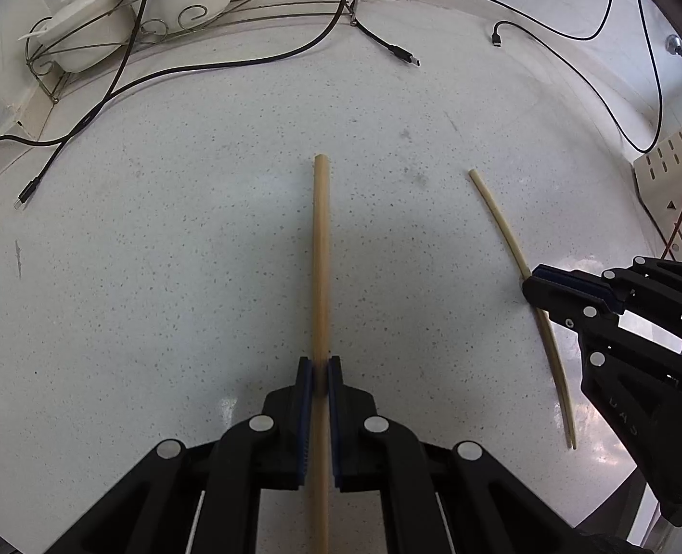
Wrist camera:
How far into the scene is the spot at (447, 475), counting from the camera? -> approx. 6.1cm
Say which is nearer to the lens: the spot at (319, 84) or the spot at (431, 409). -> the spot at (431, 409)
Does the spot at (185, 110) appear closer to the camera than the spot at (463, 84) in this picture? (yes/no) -> yes
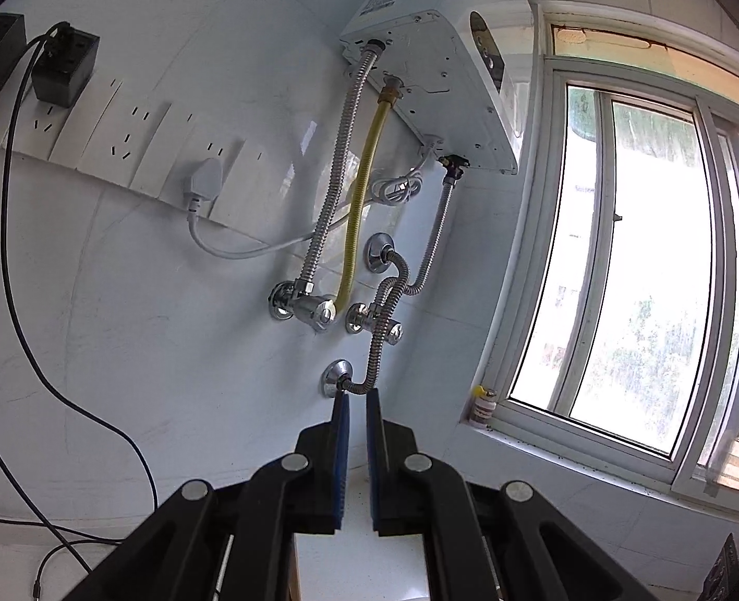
How far into the scene is the spot at (420, 277), counting from the camera? -> approx. 50.3cm
Say which is nearer to the lens: the spot at (178, 135) or the spot at (355, 180). -> the spot at (178, 135)
Does the spot at (219, 408) appear closer to the camera than the spot at (123, 228) in this picture? (yes/no) -> no
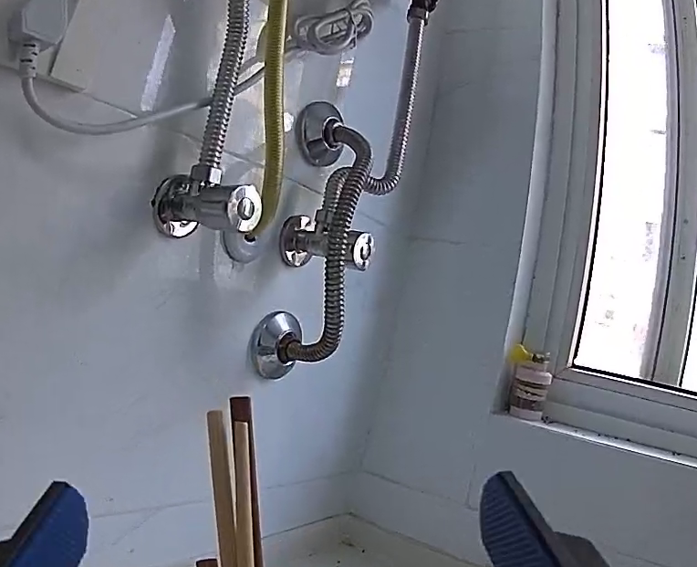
How far into the scene is the spot at (669, 495), counting from the camera? -> approx. 49.5cm
Say which is nearer to the lens: the spot at (433, 98) or the spot at (8, 2). -> the spot at (8, 2)
Does the spot at (54, 152) appear closer to the camera than the spot at (214, 47) in this picture? (yes/no) -> yes
